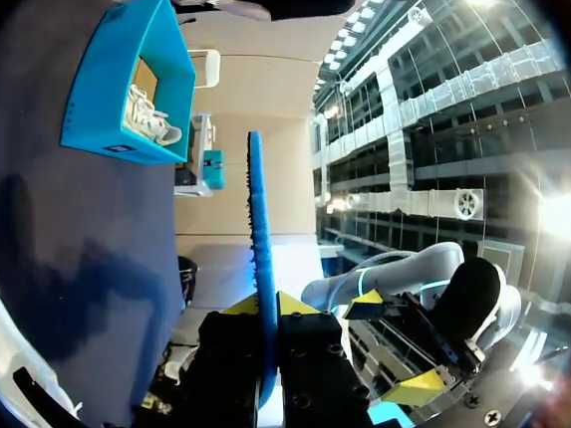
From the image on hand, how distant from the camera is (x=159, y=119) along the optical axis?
399 mm

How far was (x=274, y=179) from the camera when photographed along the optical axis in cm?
239.9

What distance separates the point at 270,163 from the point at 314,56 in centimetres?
137.1

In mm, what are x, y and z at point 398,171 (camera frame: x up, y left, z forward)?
(899, -2443, 4034)

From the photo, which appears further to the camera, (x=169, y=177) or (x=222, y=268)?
(x=222, y=268)

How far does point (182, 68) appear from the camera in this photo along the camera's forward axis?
46.0cm

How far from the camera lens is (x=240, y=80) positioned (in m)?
2.029

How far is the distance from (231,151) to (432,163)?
3749mm

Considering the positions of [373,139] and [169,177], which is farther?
[373,139]

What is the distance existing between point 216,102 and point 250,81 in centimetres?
48.9

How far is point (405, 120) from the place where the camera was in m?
3.527

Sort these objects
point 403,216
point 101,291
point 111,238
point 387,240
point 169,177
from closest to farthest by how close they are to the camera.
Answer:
point 101,291
point 111,238
point 169,177
point 403,216
point 387,240

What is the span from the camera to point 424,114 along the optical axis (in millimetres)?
3023

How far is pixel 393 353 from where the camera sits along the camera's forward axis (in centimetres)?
411.0

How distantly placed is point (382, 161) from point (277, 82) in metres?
3.647

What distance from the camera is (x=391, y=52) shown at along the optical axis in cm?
332.4

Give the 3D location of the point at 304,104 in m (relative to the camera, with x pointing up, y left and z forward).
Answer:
(1.388, -0.255, 2.404)

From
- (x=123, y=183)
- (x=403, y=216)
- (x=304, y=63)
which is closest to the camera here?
(x=123, y=183)

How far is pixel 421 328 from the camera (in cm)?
15.6

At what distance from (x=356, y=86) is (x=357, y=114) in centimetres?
85.7

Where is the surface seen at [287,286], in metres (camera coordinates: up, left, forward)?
(-0.673, -0.024, 1.890)

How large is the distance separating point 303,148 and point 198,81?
4.902 feet

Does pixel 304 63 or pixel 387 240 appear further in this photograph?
pixel 387 240
